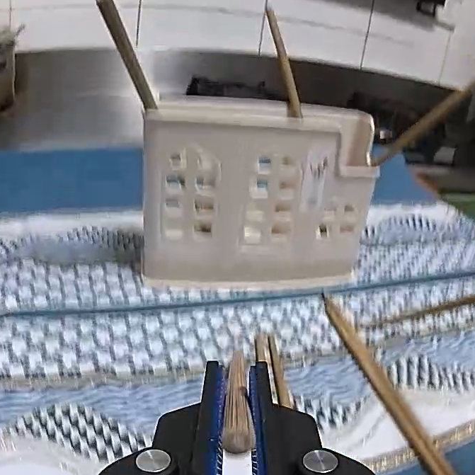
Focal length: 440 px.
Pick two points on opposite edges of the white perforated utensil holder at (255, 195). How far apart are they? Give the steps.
Physical span ≈ 15.7 cm
Opposite edges: (258, 285), (262, 101)
Span in pixels = √((262 − 258)² + (285 − 101)²) = 184 px
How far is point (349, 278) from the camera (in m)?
0.400
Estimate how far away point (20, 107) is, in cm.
85.1
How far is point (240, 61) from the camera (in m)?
1.068
